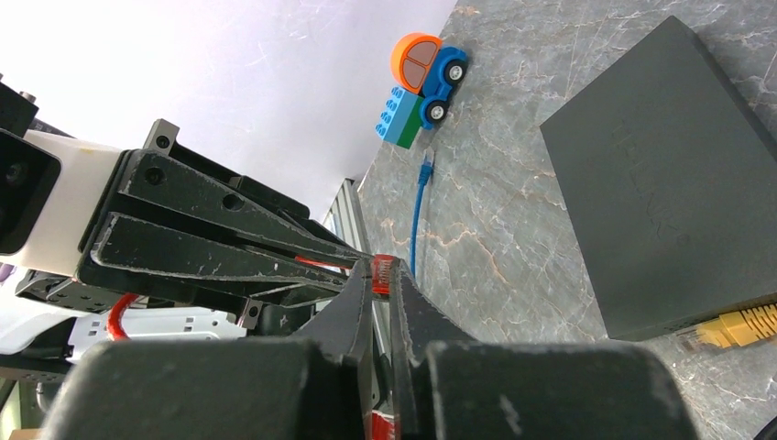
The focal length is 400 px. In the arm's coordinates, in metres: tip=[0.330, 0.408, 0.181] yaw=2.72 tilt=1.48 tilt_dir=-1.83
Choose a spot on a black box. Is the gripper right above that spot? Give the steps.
Black box: at (662, 147)
Where the gripper would land: (614, 317)
Error right in the image ≈ 0.053 m
Error up in the image ≈ 0.080 m
Image right, in the arm's axes = (cos(yaw), sin(yaw)) = (cos(2.72), sin(2.72)) = (-0.912, 0.409)
Image up, in the arm's axes = (-sin(yaw), cos(yaw)) = (-0.409, -0.912)
Move = error right * image right + error up * image up = 0.053 * (-0.912, 0.409) + 0.080 * (-0.409, -0.912) = (-0.081, -0.051) m
Target = tip + move = (0.330, 0.408) + (-0.081, -0.051) = (0.249, 0.357) m
Length of the move = sqrt((-0.081)^2 + (-0.051)^2) = 0.096 m
Lined up (within 0.02 m)? 0.096 >= 0.02, so no
